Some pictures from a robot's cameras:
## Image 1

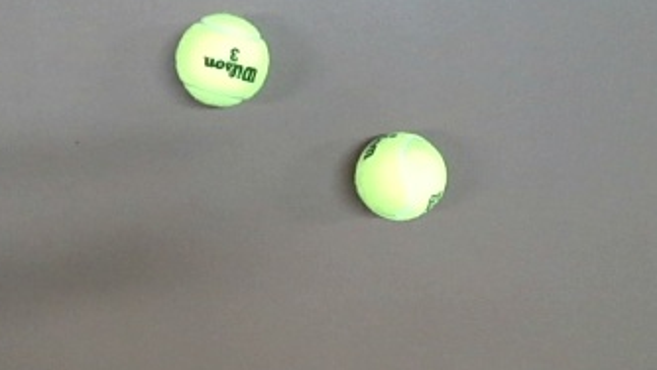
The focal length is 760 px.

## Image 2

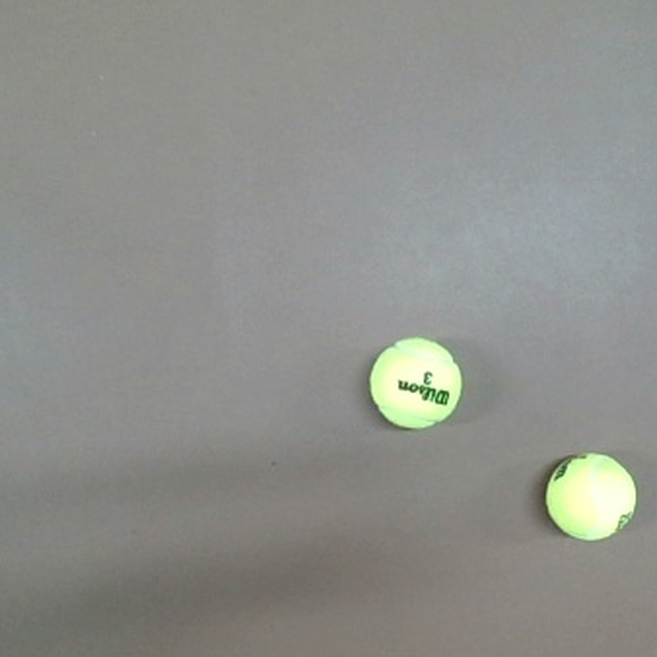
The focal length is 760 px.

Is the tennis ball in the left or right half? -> right
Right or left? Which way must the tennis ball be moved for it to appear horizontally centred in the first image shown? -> right
